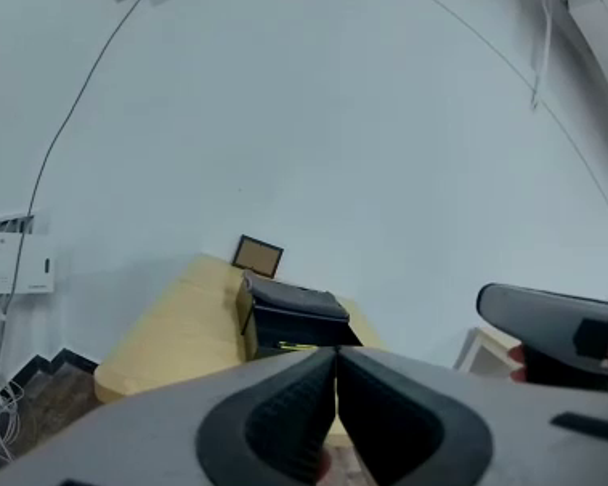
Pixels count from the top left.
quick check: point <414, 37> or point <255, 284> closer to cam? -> point <255, 284>
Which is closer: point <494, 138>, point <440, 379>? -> point <440, 379>
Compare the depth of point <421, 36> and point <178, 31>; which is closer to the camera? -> point <178, 31>
